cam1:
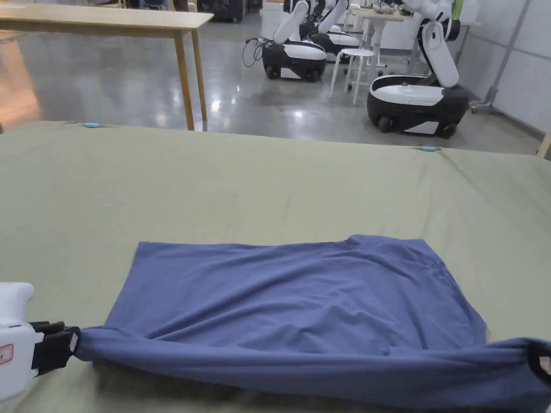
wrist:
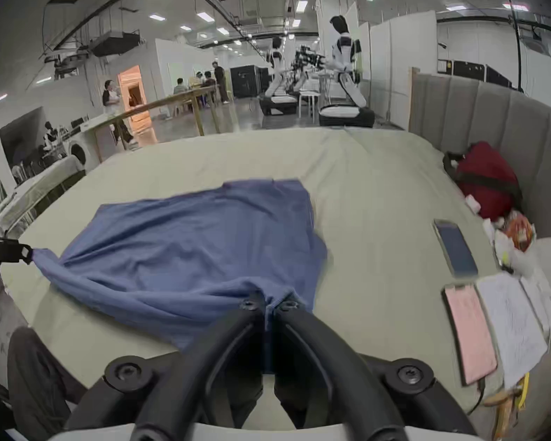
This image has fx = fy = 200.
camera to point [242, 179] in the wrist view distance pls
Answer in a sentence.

The distance from the camera to point [242, 179] in the wrist view is 51.0 cm.

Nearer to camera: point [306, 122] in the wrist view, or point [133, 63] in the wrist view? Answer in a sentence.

In the depth comparison of point [306, 122] in the wrist view and point [133, 63] in the wrist view, the closer one is point [306, 122] in the wrist view.

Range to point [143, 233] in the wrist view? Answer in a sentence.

The range from the camera to point [143, 233] in the wrist view is 38.7 cm.

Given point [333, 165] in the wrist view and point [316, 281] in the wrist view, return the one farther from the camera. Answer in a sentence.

Out of point [333, 165] in the wrist view and point [316, 281] in the wrist view, the one further from the camera is point [333, 165] in the wrist view.

